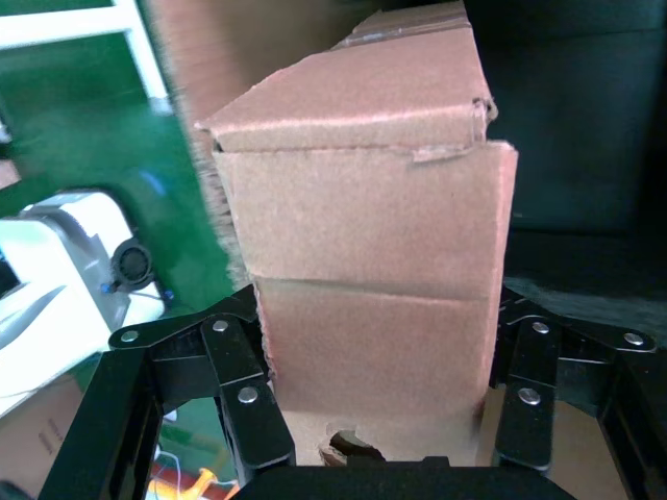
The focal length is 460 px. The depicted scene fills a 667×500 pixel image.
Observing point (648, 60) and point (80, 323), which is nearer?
point (648, 60)

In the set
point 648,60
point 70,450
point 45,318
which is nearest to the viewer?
point 70,450

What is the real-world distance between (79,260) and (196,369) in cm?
187.5

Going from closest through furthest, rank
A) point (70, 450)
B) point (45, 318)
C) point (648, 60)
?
point (70, 450) → point (648, 60) → point (45, 318)

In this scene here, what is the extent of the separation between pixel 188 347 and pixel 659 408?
111mm

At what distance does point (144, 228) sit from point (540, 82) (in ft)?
6.140

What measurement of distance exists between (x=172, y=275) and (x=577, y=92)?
1.932m

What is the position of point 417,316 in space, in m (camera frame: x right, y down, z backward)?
(0.019, 0.015, -0.104)

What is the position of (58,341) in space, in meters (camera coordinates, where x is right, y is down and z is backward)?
(-1.016, 0.339, -1.698)

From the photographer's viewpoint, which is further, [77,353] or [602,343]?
[77,353]

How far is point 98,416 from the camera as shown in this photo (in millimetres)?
92

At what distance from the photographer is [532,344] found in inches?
4.43

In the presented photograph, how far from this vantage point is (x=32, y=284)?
181.8cm

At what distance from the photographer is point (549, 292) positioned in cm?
35.8

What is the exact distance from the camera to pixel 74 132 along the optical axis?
6.043ft

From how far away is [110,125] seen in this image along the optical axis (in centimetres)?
172.0

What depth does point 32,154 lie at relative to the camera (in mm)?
2055

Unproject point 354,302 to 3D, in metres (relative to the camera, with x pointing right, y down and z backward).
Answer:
(0.005, 0.012, -0.106)

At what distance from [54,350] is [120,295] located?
0.303 m

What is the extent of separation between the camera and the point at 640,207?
381 mm

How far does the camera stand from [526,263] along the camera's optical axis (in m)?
0.400

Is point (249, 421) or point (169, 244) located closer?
point (249, 421)

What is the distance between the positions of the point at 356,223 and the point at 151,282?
2050 millimetres
